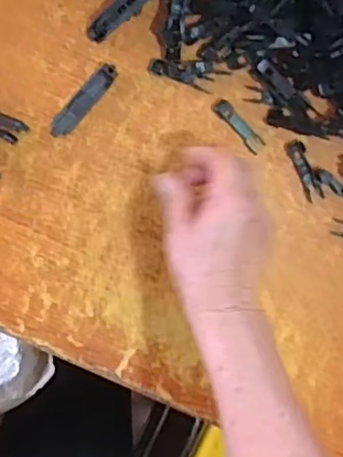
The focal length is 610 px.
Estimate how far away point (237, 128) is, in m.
0.530
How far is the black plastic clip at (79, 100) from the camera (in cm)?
52.3
